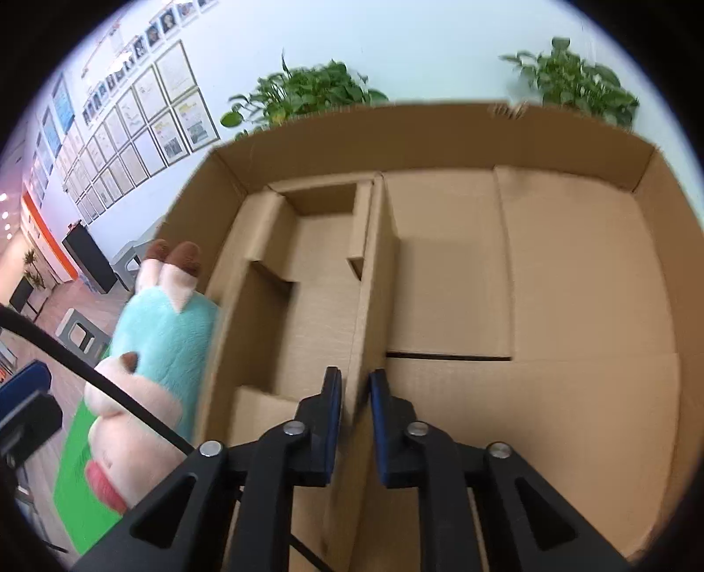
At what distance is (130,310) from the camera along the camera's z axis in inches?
6.09

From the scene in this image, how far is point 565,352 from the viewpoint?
0.490ft

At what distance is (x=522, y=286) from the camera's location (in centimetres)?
17.8

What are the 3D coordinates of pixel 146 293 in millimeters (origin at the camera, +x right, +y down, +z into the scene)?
(-155, -8, 159)

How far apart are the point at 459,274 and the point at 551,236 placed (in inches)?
3.90

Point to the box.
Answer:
(660, 308)

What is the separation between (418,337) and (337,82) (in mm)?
1037

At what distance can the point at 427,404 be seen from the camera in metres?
0.165

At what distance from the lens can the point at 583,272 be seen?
0.164 metres

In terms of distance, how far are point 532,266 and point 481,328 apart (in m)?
0.071

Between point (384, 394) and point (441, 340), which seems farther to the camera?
point (441, 340)

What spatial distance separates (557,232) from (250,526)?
0.897 feet

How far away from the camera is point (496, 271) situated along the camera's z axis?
0.189m

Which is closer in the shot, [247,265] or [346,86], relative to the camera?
[247,265]

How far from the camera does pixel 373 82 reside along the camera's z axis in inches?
31.83

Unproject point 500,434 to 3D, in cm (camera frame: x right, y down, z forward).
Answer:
(9.5, 8.4, 14.3)

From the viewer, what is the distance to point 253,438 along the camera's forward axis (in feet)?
0.457

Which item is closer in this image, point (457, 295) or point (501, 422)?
point (501, 422)
